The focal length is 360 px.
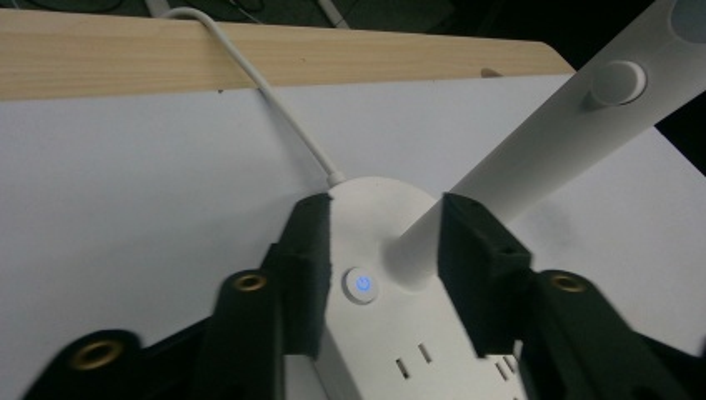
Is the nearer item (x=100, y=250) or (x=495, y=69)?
(x=100, y=250)

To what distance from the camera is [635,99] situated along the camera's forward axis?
8.0cm

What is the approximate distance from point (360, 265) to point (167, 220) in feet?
0.30

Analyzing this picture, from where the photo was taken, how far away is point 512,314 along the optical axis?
0.08 m

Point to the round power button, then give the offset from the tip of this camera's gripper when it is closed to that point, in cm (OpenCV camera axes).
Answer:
(360, 284), offset (-0.7, 2.7, 3.6)

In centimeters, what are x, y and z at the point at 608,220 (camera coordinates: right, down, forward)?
(23.3, 1.9, 32.7)

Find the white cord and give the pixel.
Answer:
(263, 85)

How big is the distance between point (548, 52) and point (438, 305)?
55.6 centimetres

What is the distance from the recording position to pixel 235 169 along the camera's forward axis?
196 mm

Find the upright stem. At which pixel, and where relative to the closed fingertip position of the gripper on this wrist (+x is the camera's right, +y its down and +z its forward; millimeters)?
(533, 150), offset (40, -21, -14)

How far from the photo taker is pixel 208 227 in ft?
0.57

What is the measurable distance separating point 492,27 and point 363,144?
138.5 centimetres

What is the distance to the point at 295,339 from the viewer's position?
0.255ft

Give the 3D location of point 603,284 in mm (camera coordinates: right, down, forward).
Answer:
(192, 64, 276)

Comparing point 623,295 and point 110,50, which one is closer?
point 110,50

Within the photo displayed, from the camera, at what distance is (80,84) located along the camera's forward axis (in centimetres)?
21.2

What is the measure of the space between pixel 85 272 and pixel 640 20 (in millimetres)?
194

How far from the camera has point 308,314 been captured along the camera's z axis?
7.8cm

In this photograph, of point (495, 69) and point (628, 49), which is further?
point (495, 69)

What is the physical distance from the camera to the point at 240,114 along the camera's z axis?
218 mm
